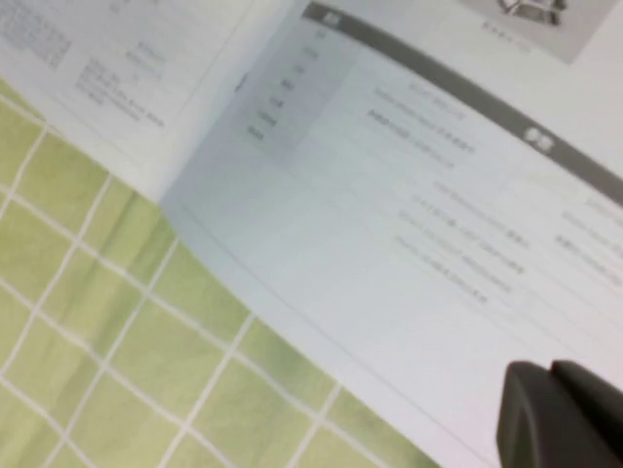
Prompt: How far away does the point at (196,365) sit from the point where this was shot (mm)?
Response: From the lens, the point at (196,365) is about 257 millimeters away.

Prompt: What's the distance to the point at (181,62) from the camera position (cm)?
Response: The point at (181,62) sits 26.8 centimeters from the camera.

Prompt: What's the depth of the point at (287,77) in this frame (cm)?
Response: The distance between the lens and the point at (287,77) is 24.9 centimeters.

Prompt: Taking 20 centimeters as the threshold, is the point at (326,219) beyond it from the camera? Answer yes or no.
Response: yes

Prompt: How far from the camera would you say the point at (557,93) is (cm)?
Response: The camera is separated from the point at (557,93) by 21.3 centimeters.

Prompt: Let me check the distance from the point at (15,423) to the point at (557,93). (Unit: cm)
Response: The distance from the point at (15,423) to the point at (557,93) is 27.8 centimeters.

